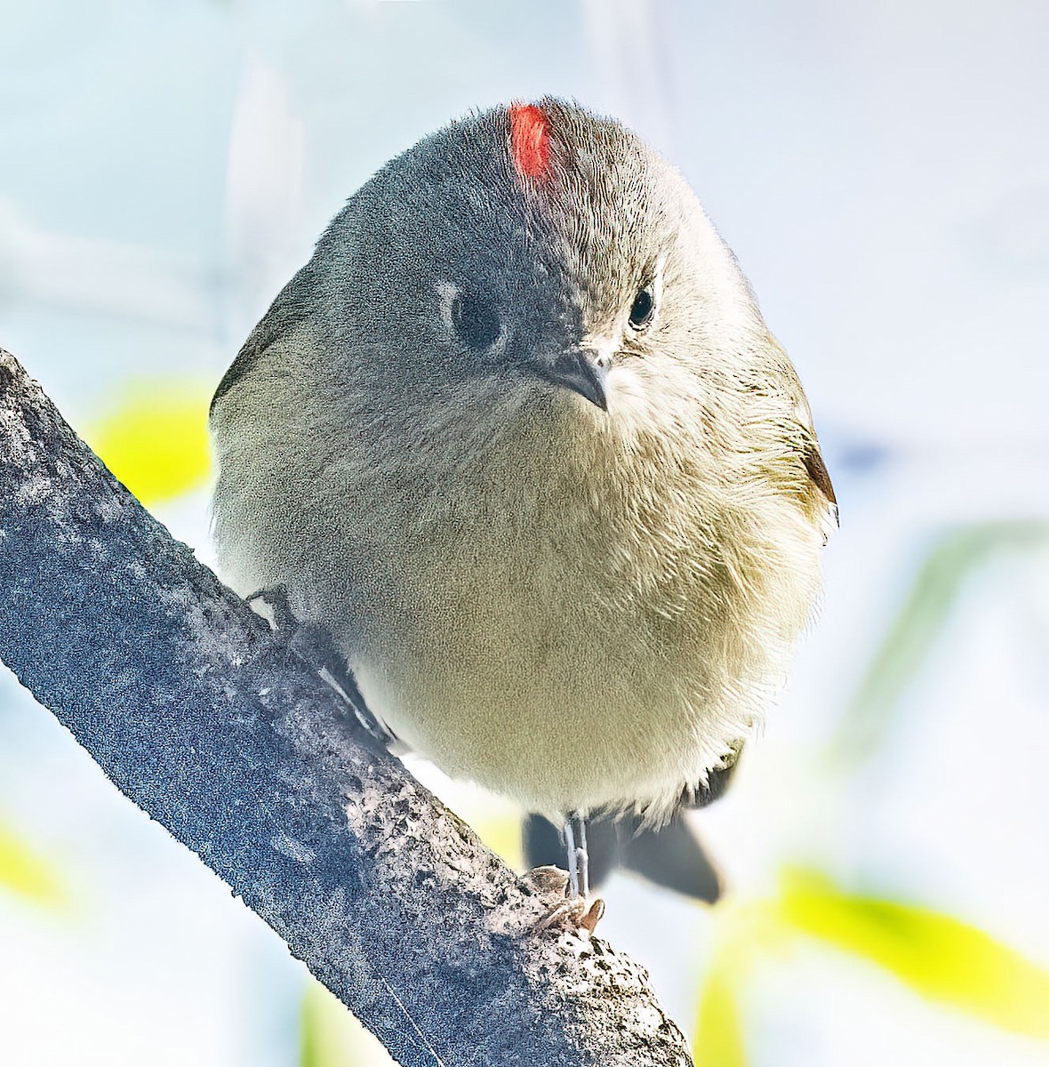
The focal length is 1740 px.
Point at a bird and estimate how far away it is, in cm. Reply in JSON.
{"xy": [530, 469], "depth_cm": 14.3}
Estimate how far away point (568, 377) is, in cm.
13.4
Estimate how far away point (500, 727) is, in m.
0.16
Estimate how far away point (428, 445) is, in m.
0.14
